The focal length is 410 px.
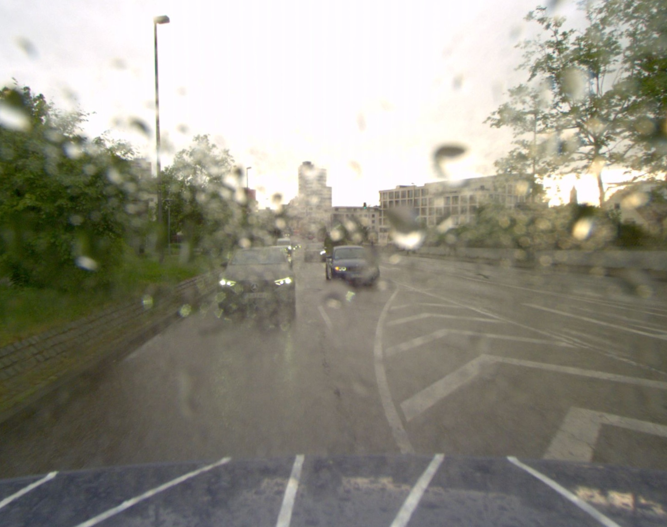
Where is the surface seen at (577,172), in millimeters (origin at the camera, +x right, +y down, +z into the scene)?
(12958, -4914, 23177)

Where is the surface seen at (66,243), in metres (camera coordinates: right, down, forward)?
(-4.59, -0.34, 6.69)

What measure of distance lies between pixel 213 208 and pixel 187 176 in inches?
250

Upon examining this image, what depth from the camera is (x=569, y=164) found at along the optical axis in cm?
2503

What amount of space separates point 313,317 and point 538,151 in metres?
19.8

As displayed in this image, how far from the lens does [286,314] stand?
9756 mm

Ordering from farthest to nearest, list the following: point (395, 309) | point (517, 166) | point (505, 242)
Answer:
point (505, 242) → point (517, 166) → point (395, 309)

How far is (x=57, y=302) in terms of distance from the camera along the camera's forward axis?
6637 mm

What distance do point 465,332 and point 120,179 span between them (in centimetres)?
717

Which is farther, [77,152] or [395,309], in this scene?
[395,309]

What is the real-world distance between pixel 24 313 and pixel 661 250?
23.5 metres

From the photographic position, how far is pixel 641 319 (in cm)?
886

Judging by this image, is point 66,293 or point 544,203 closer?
point 66,293

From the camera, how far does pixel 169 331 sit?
8.03 meters

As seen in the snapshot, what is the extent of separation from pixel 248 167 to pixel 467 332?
41642mm

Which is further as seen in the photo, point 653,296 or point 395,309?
point 653,296

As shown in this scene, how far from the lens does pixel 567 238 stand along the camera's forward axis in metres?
27.7

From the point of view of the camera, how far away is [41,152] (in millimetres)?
6332

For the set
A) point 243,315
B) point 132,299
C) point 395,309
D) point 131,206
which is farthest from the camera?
point 395,309

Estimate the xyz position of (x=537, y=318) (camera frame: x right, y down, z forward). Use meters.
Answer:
(4.16, 1.13, 8.97)

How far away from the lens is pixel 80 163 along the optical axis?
666 cm

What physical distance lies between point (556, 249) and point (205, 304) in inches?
925

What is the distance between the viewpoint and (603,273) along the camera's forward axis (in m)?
20.1
